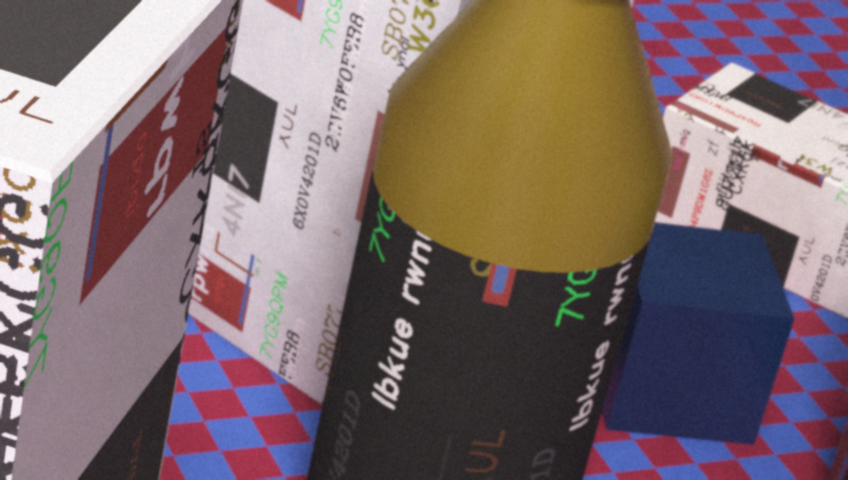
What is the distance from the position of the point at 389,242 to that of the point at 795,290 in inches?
9.10

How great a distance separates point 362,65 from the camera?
601 millimetres

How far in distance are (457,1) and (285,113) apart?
66 millimetres

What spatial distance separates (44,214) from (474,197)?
0.752ft

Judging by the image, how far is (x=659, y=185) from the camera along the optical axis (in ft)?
1.746

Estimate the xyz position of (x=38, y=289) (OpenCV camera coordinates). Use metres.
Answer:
(-0.045, 0.006, 0.300)

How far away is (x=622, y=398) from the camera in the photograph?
65.6 cm

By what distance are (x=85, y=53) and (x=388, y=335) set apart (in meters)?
0.231

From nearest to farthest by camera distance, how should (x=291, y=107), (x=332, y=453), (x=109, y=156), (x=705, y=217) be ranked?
(x=109, y=156) < (x=332, y=453) < (x=291, y=107) < (x=705, y=217)

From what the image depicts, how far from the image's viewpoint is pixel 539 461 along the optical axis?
1.816 feet

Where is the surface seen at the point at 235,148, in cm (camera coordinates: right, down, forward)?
(-4.7, -2.3, 63.8)

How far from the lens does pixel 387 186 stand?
0.534 meters

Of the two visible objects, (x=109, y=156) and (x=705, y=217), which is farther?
(x=705, y=217)

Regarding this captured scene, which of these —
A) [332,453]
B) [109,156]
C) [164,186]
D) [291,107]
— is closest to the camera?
[109,156]

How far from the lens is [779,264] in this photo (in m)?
0.737

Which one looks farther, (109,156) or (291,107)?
(291,107)

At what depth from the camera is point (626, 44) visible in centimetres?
52.1

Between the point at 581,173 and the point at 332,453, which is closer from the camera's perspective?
the point at 581,173

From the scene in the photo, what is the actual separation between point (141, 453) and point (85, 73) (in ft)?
0.266

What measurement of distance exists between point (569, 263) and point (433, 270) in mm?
28

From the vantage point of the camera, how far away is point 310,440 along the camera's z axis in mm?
632

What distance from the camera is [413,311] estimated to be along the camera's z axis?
1.758 ft

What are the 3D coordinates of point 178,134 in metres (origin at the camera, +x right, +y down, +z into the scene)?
(-0.032, -0.014, 0.340)
